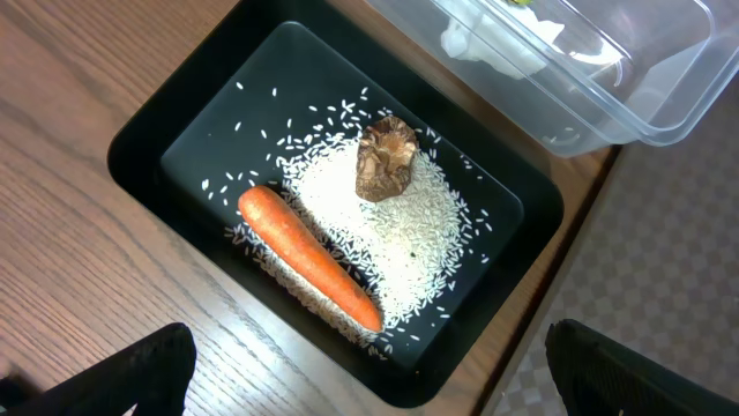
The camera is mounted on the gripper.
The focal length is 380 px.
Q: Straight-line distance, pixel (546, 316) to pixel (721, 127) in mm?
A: I get 220mm.
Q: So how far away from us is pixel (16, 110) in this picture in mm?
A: I'd say 280mm.
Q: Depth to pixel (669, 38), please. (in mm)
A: Around 269mm.
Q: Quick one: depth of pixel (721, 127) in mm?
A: Looks like 312mm.
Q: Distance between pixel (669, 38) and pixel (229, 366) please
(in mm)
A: They're about 400mm apart.
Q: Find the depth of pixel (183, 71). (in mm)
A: That's 253mm.
